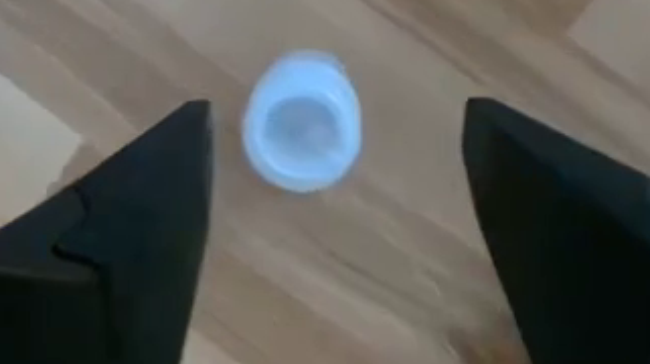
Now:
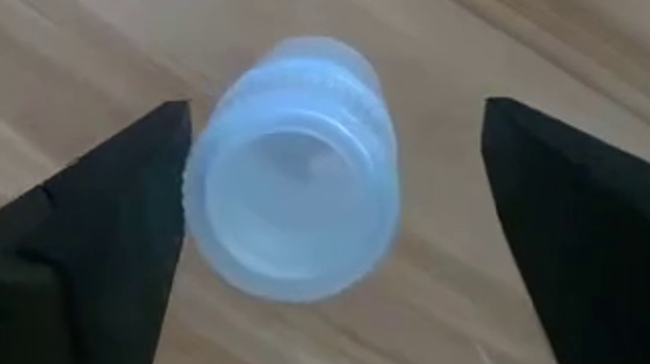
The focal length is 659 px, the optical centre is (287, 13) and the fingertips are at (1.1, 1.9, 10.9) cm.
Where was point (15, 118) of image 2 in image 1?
[109, 94]
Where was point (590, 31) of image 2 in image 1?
[495, 59]
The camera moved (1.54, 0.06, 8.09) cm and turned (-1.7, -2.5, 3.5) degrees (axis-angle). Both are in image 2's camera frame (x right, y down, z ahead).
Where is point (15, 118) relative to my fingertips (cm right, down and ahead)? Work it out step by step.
Match in image 1: (109, 94)
Lens distortion: small
Without the rotation = (109, 94) rotated by (1.7, 2.5, -3.5) degrees = (145, 83)
Shift in x = 145 - 15 = 130 px
Pixels from centre = 145 - 287 = -142 px
Depth = (focal length * move right - pixels from centre * move ahead) / shift = (659 * 1.54 - (-142) * 8.09) / 130 = (1014.86 - (-1148.78)) / 130 = 2163.64 / 130 = 16.6 cm
Right of the camera = (x - centre x) * depth / focal length = (15 - 287) * 16.6 / 659 = -6.9 cm
Down from the camera = (y - centre y) * depth / focal length = (118 - 13) * 16.6 / 659 = 2.6 cm
From the fingertips = (right, down, depth) - fingertips = (-6.9, 2.6, 16.6) - (1.1, 1.9, 10.9) = (-8.0, 0.7, 5.7) cm
Between the fingers? no
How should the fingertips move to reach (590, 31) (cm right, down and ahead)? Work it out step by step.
Match in image 1: (495, 59)
Lens distortion: small
Without the rotation = (495, 59) rotated by (1.7, 2.5, -3.5) degrees = (529, 26)
Shift in x = 529 - 590 = -61 px
Pixels from centre = 529 - 287 = 242 px
Depth = (focal length * move right - pixels from centre * move ahead) / shift = (659 * 1.54 - 242 * 8.09) / (-61) = (1014.86 - 1957.78) / (-61) = -942.92 / (-61) = 15.5 cm
Right of the camera = (x - centre x) * depth / focal length = (590 - 287) * 15.5 / 659 = 7.1 cm
Down from the camera = (y - centre y) * depth / focal length = (31 - 13) * 15.5 / 659 = 0.4 cm
From the fingertips = (right, down, depth) - fingertips = (7.1, 0.4, 15.5) - (1.1, 1.9, 10.9) = (6.0, -1.5, 4.6) cm
Between the fingers? no
